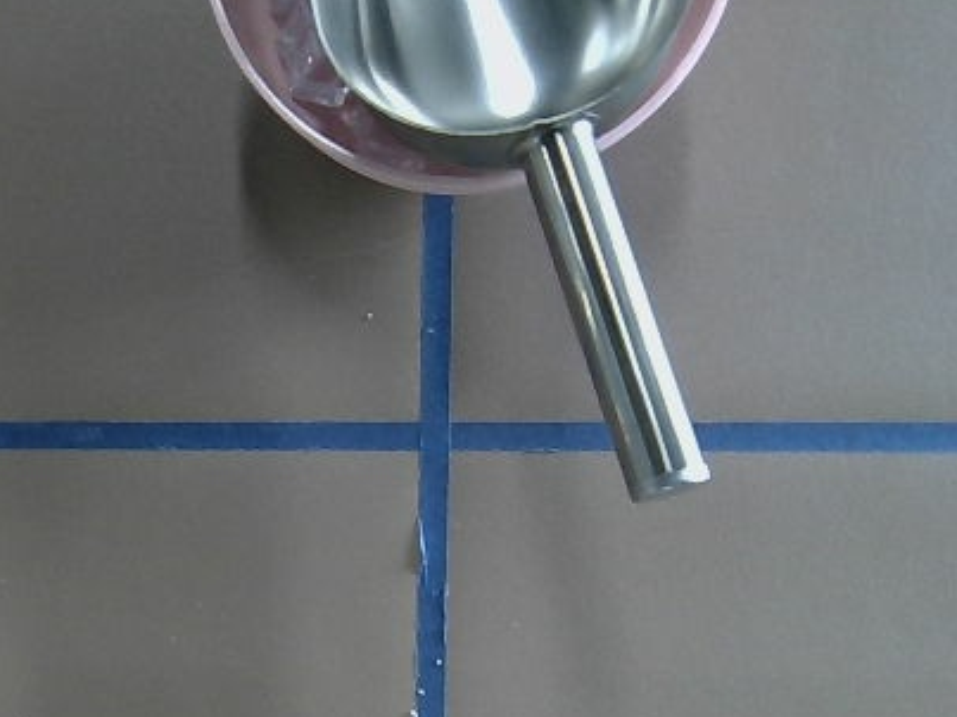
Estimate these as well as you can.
the metal handle at (639, 402) long side	9.4cm
the metal handle at (639, 402)_width	1.8cm
